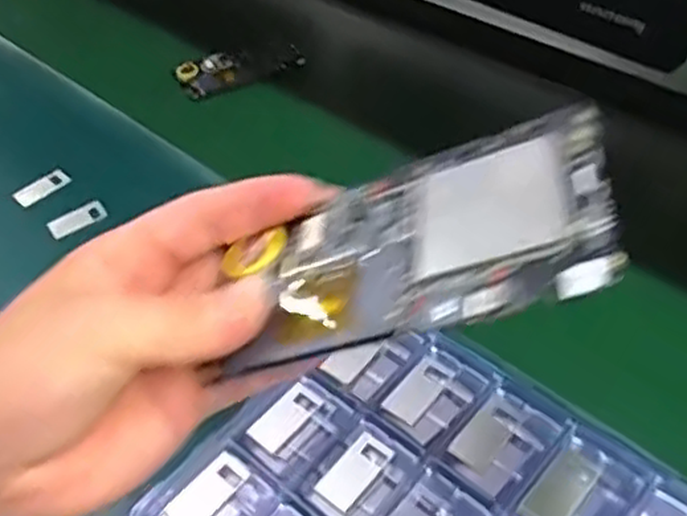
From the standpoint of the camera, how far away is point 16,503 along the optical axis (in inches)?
8.75

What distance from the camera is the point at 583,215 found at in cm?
19.7

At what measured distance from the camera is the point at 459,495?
1.366ft

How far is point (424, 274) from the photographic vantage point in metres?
0.210

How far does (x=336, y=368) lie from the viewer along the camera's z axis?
47.6 cm

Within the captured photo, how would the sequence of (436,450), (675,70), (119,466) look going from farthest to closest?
(675,70), (436,450), (119,466)

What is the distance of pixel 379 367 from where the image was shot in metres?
0.477

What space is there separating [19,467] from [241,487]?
0.739 feet

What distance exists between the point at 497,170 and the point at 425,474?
24.7cm

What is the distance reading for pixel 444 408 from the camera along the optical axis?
0.453 metres

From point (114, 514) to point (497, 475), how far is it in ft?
0.666

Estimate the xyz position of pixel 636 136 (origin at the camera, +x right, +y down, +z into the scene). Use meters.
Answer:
(0.264, -0.110, 0.714)

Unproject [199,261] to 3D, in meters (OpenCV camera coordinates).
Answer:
(-0.049, 0.001, 0.264)

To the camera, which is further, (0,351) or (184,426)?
(184,426)

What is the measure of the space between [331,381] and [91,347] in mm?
266

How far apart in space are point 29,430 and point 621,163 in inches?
24.71

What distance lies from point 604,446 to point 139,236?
286 mm

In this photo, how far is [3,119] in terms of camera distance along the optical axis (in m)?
0.670

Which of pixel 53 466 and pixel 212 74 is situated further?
pixel 212 74

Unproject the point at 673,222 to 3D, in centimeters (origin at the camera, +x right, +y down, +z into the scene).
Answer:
(29.0, -3.1, 70.0)

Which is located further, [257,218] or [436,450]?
[436,450]

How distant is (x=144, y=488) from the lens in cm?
42.1

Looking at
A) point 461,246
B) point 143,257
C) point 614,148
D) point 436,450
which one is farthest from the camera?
point 614,148
